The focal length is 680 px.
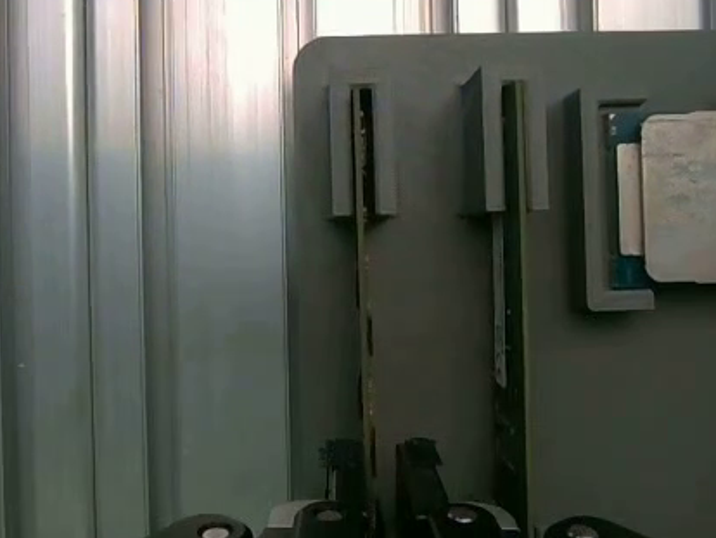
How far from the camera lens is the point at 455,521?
0.351ft

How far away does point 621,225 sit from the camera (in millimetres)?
174

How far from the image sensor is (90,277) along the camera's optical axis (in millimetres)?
187

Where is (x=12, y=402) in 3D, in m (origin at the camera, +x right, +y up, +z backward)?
(-0.096, -0.037, -0.187)

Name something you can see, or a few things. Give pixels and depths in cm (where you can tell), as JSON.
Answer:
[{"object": "grey holder block", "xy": [440, 377], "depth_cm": 18.5}, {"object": "ram", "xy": [369, 293]}, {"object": "darker card", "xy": [509, 293], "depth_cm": 16.8}]

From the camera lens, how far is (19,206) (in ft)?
0.608

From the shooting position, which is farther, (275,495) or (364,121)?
(275,495)

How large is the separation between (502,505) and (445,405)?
29 mm

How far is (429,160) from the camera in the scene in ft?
0.599

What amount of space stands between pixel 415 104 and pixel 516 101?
1.30 inches

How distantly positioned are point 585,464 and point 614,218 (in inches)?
2.63

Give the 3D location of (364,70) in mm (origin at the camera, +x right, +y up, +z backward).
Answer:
(2, 54, -182)

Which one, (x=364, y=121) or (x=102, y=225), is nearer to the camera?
(x=364, y=121)

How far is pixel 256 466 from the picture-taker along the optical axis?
0.190 meters

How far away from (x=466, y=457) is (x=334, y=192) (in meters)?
0.080

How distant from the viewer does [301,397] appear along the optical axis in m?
0.187

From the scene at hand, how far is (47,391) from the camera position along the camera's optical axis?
187 millimetres

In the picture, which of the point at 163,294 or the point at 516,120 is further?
the point at 163,294
